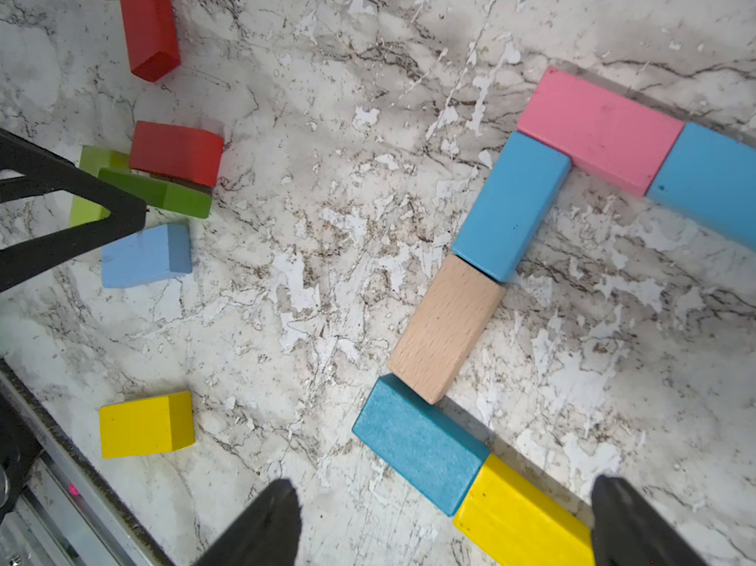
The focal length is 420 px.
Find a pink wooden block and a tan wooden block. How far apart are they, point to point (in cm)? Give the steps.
Pink wooden block: at (618, 138), depth ≈ 17.1 cm
Tan wooden block: at (459, 302), depth ≈ 18.9 cm
Offset across the image ≈ 9.0 cm
Depth offset = 18.9 - 17.1 = 1.8 cm
Distance = √(offset across the image² + depth offset²) = √(9.0² + 1.8²) = 9.2 cm
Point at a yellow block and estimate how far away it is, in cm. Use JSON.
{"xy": [539, 541], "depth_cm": 17.1}
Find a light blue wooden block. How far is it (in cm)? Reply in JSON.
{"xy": [743, 193], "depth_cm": 15.6}
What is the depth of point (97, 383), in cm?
28.6
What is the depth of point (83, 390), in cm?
29.0
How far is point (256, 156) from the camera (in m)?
0.252
